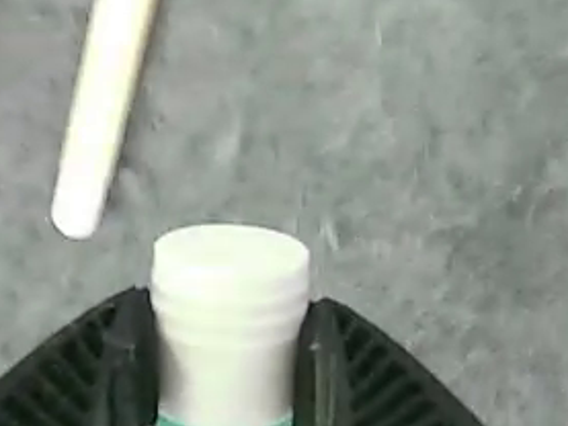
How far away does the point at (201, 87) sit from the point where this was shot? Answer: 228 millimetres
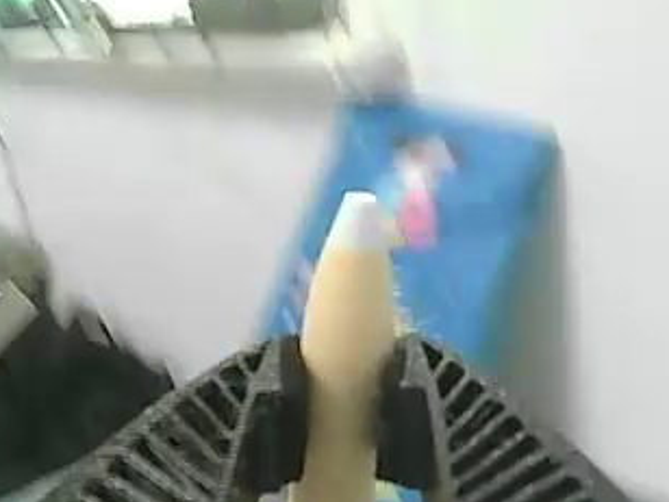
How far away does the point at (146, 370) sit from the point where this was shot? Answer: 1136 millimetres
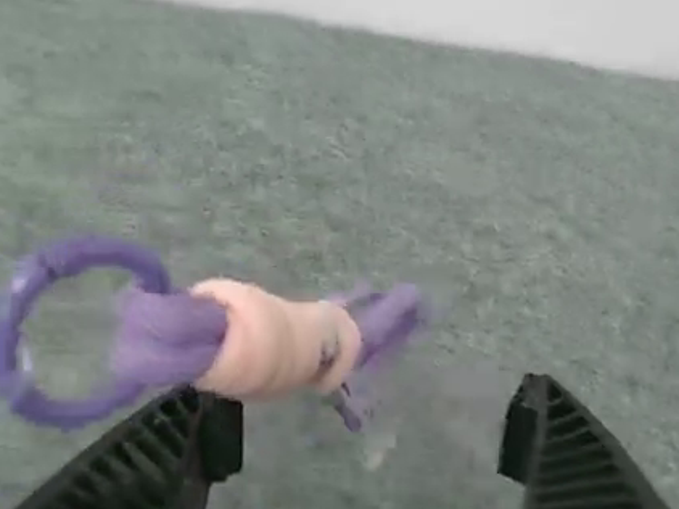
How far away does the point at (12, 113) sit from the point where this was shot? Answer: 328 millimetres
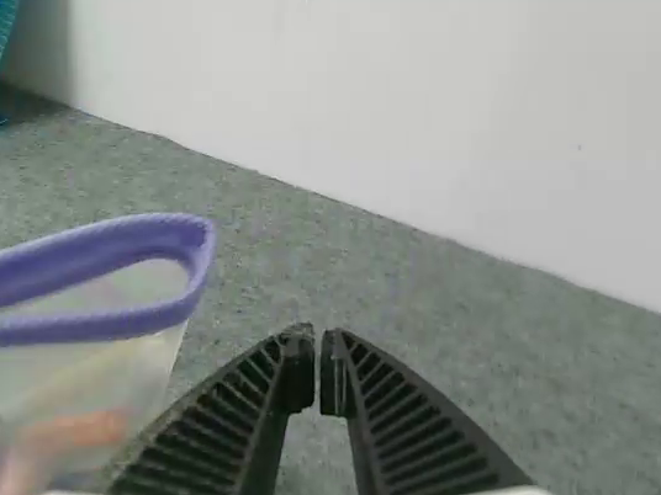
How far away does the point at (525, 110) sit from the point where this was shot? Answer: 462 millimetres
